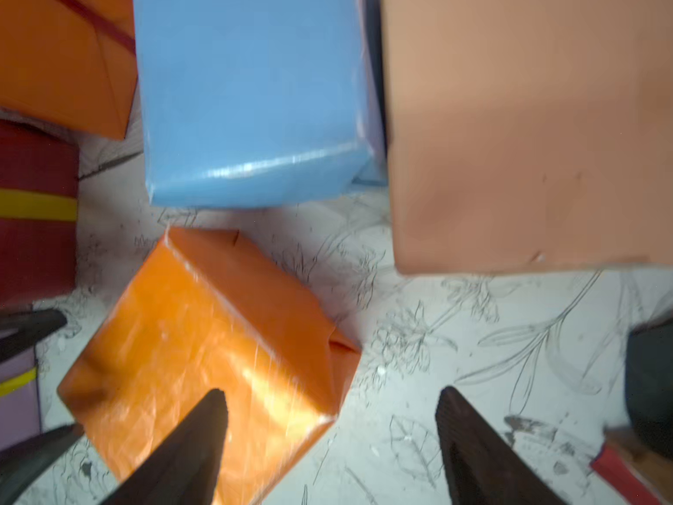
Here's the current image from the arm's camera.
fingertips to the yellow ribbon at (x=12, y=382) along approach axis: 125 millimeters
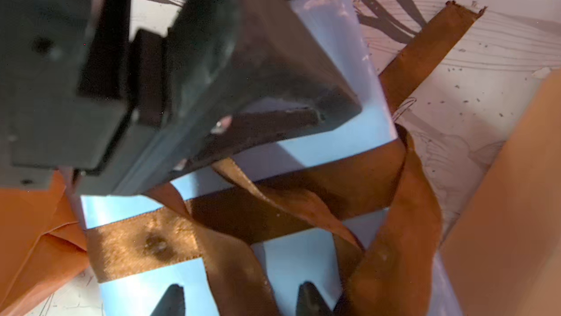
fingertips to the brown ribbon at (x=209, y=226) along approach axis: 24 millimeters
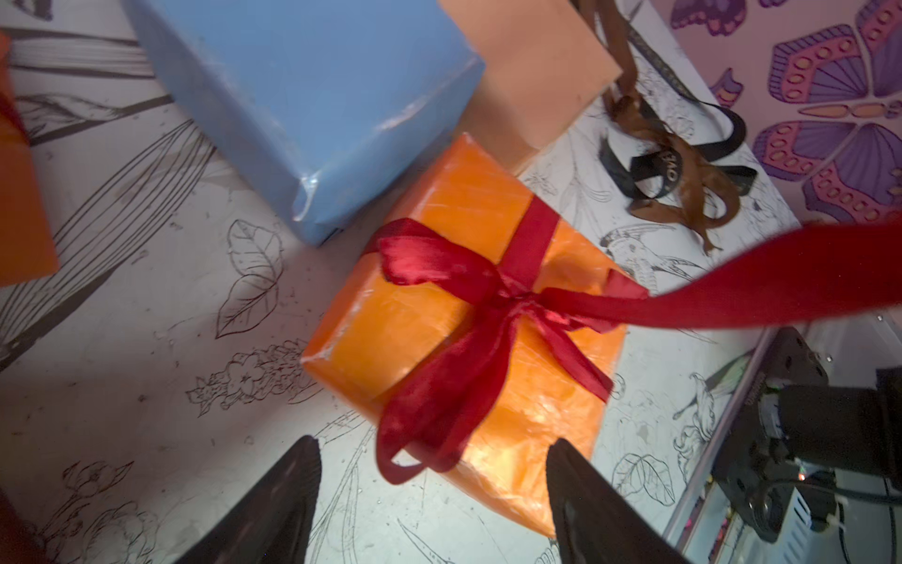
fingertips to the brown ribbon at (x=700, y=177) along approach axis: 280 millimeters
